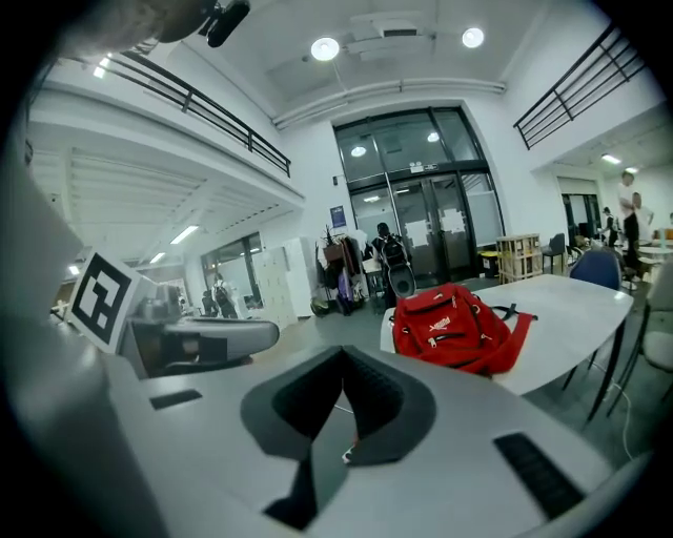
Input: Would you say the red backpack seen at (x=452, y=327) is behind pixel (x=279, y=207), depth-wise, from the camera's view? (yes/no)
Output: no
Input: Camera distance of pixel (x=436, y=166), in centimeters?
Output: 288.0 cm
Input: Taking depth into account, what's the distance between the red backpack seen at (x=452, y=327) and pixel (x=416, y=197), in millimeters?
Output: 3440 mm
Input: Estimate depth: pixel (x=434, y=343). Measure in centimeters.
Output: 42.0 cm
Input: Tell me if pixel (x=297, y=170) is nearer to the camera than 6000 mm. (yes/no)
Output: yes
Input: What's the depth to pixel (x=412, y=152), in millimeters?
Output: 2997 mm
